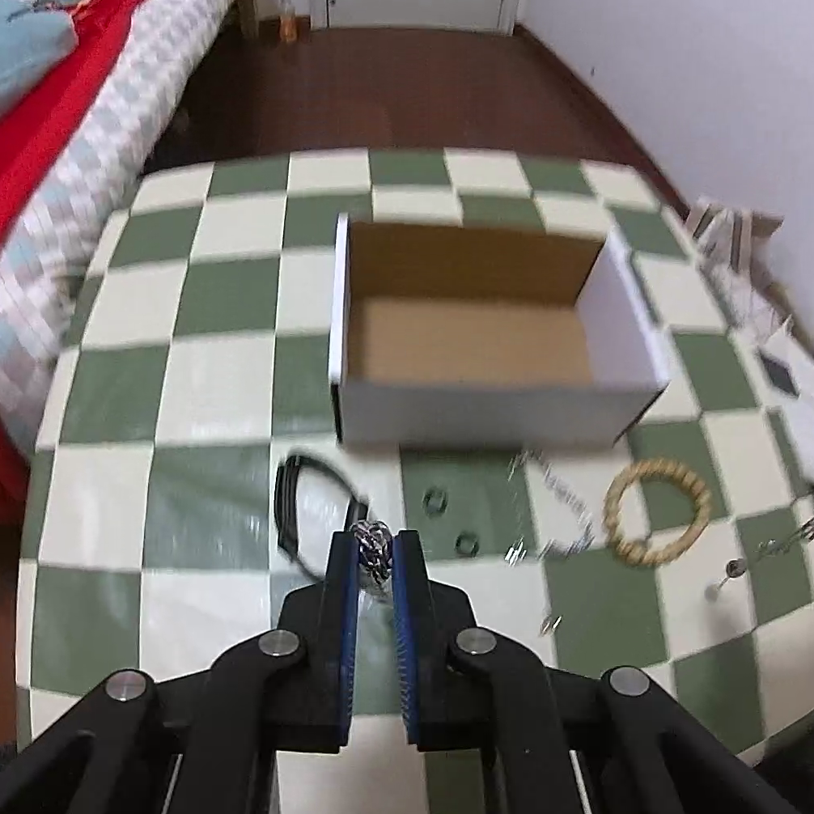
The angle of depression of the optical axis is 60°.
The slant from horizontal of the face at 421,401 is 90°.
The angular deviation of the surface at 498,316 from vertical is 87°.
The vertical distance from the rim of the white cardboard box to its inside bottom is 0.069 meters.
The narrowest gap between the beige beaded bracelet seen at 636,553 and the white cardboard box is 0.018 meters.
